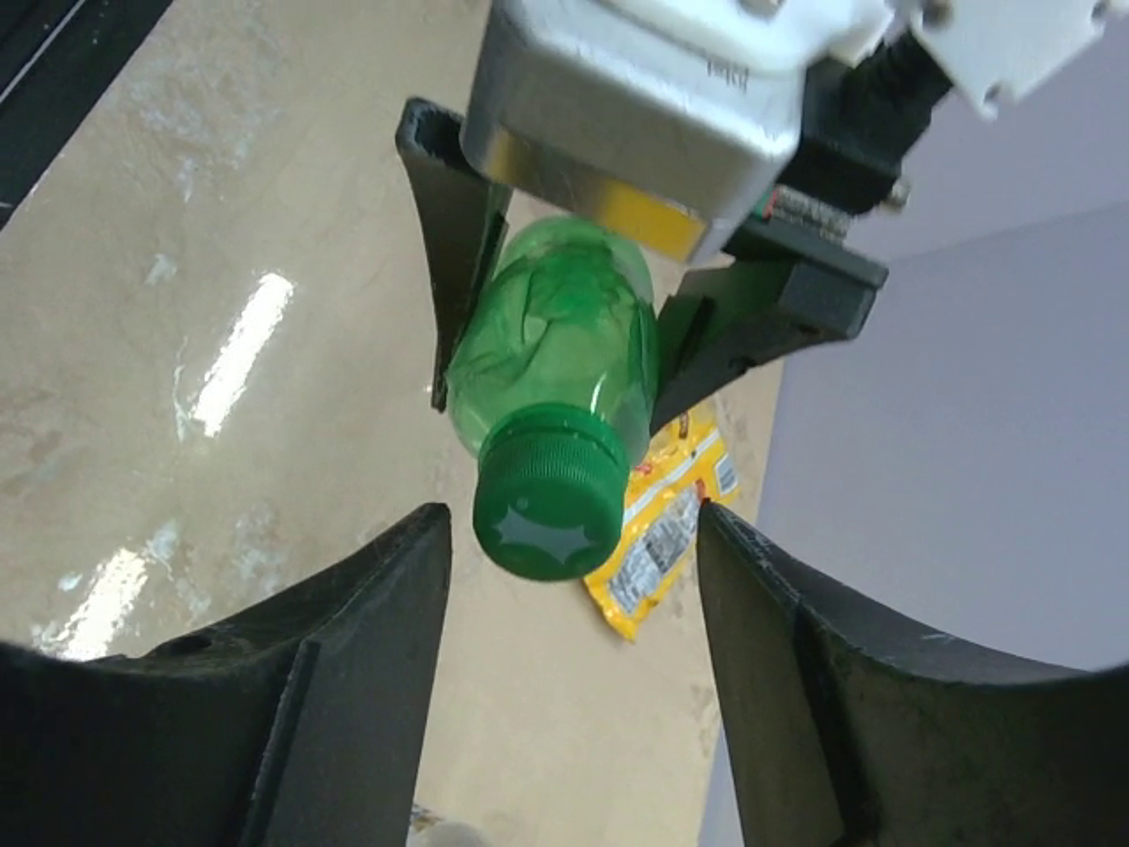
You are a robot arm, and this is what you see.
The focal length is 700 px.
Question: Distance between the green cap seen at 554,468 and the yellow snack packet seen at 688,468 please
(in centimetres)
Answer: 55.9 centimeters

Question: Do you think the green bottle or the yellow snack packet is closer to the camera?
Answer: The green bottle

Question: What is the depth value of the green cap, in centimetres?
Answer: 13.0 centimeters

Question: What's the minimum gripper opening that fits around the green cap, in centimetres?
Answer: 2.8 centimeters

